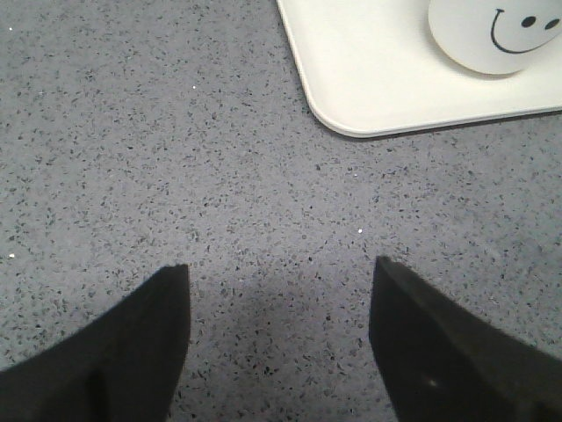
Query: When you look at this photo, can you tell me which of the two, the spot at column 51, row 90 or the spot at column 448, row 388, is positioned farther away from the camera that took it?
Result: spot at column 51, row 90
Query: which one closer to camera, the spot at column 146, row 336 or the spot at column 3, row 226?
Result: spot at column 146, row 336
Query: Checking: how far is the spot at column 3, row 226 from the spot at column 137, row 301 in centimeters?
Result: 18.7
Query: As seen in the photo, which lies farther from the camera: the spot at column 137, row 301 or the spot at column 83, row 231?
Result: spot at column 83, row 231
